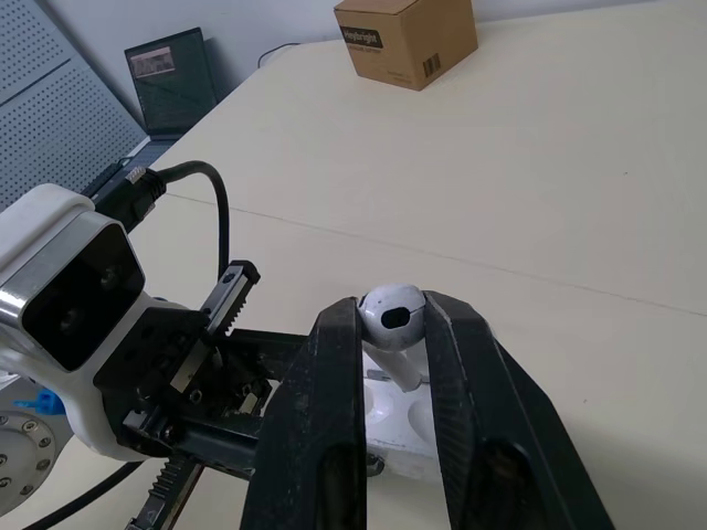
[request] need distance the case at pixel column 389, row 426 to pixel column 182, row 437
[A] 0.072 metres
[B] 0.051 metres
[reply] A
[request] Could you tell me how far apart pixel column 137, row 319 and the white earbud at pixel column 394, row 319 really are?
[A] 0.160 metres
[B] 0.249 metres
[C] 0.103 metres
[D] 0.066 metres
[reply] C
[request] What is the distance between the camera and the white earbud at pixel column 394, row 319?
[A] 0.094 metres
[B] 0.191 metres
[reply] A
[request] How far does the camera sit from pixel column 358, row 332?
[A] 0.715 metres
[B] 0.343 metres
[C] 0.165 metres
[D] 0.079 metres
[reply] D
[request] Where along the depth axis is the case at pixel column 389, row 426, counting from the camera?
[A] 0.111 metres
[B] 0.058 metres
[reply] A
